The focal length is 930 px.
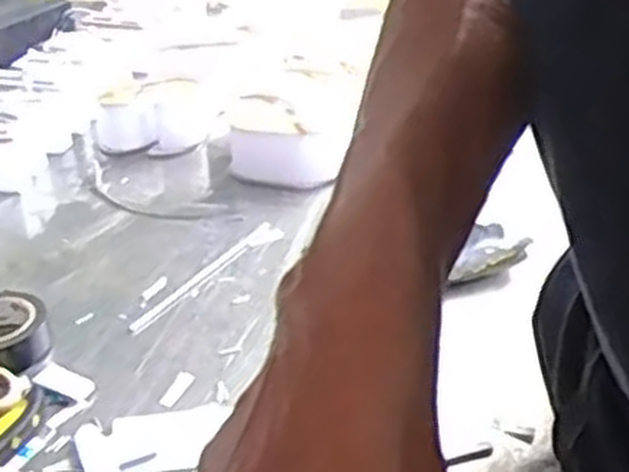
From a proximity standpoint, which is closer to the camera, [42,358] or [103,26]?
[42,358]

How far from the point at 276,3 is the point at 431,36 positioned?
0.69 m

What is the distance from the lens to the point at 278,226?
2.111 feet

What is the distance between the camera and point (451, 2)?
31.6 centimetres

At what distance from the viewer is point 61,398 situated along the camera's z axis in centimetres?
49.2

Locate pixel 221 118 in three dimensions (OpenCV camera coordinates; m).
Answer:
(-0.083, -0.105, 0.827)

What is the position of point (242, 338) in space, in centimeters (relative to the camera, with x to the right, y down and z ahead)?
(-4.2, 5.9, 53.8)

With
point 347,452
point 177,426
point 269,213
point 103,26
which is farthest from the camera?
point 103,26

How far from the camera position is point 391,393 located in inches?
10.04

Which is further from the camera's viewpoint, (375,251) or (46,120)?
(46,120)

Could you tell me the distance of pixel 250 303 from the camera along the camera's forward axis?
22.26 inches

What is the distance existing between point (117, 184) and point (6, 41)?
0.978 ft

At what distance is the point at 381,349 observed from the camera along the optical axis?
258 mm

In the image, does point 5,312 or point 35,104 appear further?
point 35,104

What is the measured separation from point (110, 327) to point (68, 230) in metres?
0.14

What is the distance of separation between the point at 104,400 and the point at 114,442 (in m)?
0.04

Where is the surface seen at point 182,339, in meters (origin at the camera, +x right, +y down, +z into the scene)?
(-0.077, 0.060, 0.540)

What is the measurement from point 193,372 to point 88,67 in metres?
0.40

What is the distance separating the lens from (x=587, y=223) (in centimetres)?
28.7

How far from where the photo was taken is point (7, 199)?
0.70m

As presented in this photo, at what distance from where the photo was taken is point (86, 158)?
782 mm

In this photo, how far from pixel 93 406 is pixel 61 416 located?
0.02 m

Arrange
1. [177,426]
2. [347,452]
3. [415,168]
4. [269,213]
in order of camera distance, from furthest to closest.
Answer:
[269,213] → [177,426] → [415,168] → [347,452]
